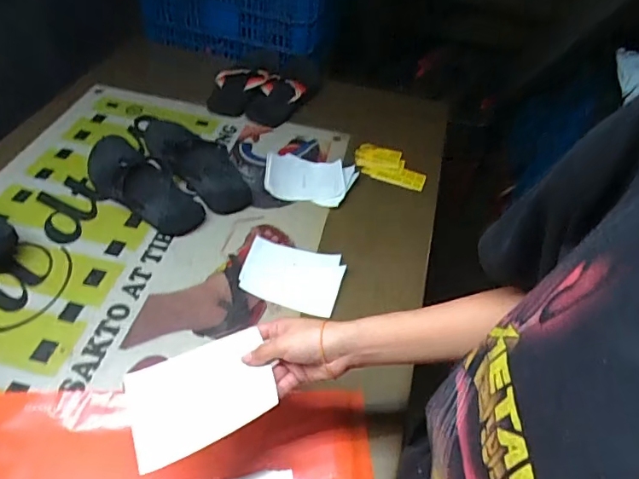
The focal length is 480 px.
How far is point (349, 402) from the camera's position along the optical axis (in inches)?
24.98

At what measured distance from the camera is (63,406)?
0.584 metres

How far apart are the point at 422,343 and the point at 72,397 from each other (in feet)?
1.442

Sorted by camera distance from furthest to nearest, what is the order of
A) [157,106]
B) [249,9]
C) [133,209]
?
[249,9], [157,106], [133,209]

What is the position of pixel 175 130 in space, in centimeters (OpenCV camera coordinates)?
(-29.8, -22.5, 98.3)

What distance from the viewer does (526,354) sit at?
0.236 m

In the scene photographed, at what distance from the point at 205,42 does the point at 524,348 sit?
1.367 m

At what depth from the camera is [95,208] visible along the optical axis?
858 millimetres

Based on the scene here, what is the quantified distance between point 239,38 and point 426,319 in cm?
111.5

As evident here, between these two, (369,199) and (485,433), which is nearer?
(485,433)

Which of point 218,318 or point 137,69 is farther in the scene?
point 137,69

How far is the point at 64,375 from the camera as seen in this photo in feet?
2.070

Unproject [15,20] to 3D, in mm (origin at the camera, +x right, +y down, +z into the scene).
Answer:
(-662, -478, 1030)

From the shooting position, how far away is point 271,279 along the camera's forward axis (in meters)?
0.765

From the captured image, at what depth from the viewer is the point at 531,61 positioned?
1350 millimetres

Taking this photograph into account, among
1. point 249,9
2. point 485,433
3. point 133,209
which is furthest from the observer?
point 249,9

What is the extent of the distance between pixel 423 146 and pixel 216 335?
1002 mm

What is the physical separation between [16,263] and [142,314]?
0.725ft

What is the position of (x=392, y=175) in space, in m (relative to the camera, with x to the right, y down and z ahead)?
(0.153, -0.134, 1.000)

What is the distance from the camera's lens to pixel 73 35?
1.088 meters

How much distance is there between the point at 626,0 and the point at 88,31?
1.327 m

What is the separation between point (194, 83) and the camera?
1208mm

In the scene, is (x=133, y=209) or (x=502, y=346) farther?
(x=133, y=209)
